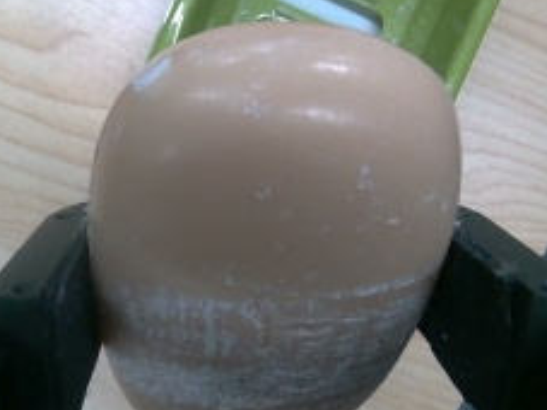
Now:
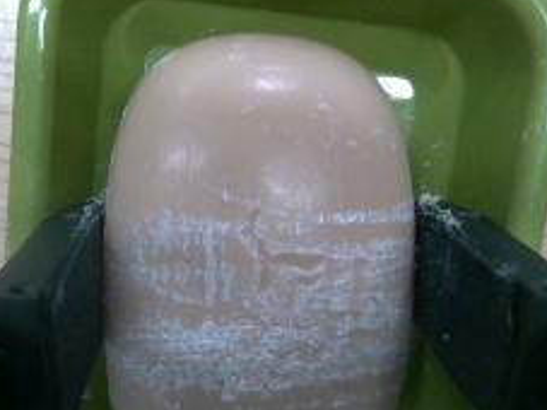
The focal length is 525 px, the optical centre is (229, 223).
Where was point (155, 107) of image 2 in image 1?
moved
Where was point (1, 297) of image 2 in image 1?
on the gripper
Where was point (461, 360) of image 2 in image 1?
on the gripper
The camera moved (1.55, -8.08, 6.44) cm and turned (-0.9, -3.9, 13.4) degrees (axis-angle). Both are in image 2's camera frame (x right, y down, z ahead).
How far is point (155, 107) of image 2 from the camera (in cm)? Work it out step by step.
Same point in image 1: it moved, so can't triangulate
Estimated depth: about 8.0 cm
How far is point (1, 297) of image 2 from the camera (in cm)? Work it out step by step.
Same point in image 1: it moves with the camera, so can't triangulate
Estimated depth: about 6.6 cm
